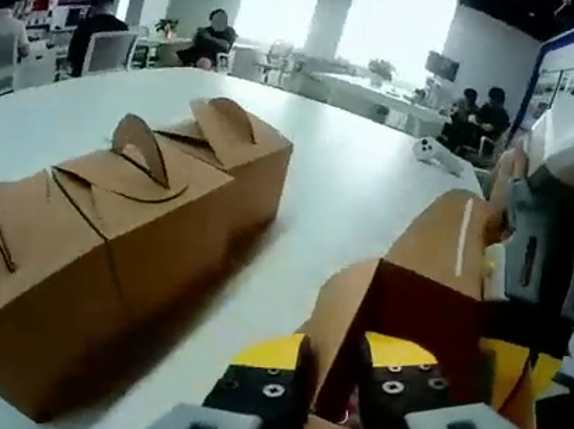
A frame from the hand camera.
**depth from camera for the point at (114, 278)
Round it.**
About 13 cm.

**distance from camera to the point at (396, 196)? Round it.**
About 43 cm.

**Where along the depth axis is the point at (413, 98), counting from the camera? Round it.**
About 214 cm.

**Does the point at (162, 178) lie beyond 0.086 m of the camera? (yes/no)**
Yes.

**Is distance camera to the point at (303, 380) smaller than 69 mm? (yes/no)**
No.

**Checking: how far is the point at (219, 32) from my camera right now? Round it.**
About 301 cm.

